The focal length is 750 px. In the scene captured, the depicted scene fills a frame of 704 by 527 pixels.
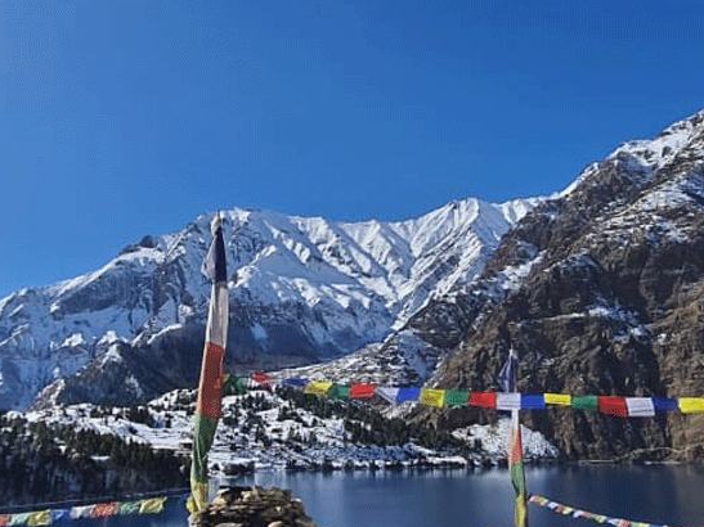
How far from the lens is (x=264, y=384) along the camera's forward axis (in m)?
15.7

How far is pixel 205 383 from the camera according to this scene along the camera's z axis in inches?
561

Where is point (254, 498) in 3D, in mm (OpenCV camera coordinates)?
(-1639, 4142, 13428)

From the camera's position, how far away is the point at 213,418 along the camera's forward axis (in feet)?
47.1

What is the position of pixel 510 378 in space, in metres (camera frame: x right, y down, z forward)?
(5.16, 3.74, 23.69)

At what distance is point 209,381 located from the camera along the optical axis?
14331 mm

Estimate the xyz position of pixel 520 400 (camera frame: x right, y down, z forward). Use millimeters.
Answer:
(3363, 2717, 14471)

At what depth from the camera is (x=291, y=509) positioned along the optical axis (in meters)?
13.5

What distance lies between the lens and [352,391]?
51.4 feet

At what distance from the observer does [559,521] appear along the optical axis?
67630 mm

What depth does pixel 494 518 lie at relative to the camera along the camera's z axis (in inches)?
2775

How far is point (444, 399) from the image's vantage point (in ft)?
49.8
